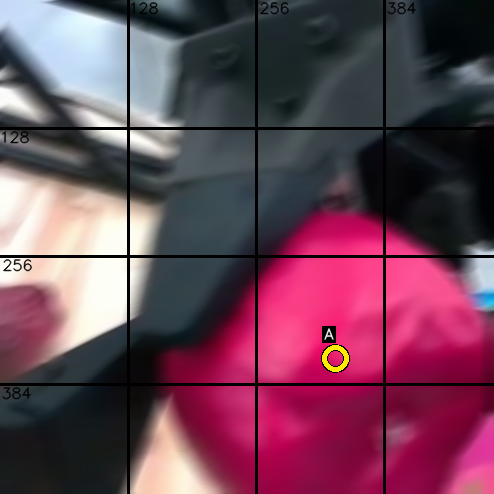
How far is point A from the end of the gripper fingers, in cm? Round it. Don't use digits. Four centimetres.
